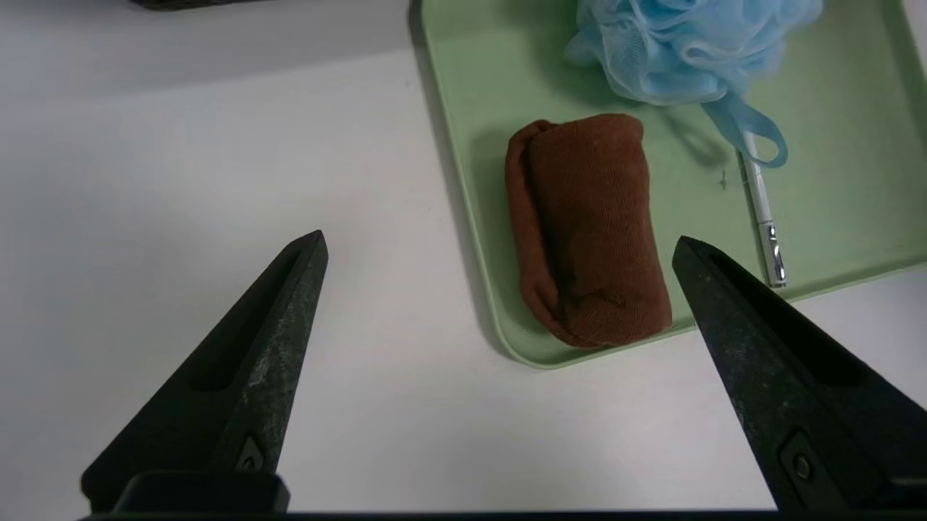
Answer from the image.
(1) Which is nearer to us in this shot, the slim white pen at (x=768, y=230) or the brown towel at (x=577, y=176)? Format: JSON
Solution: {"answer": "brown towel"}
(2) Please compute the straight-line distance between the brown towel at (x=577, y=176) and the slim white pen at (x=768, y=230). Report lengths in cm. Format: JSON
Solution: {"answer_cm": 17}
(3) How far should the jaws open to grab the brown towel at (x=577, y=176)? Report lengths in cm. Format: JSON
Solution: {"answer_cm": 7}
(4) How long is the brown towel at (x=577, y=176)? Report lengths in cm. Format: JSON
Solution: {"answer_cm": 12}
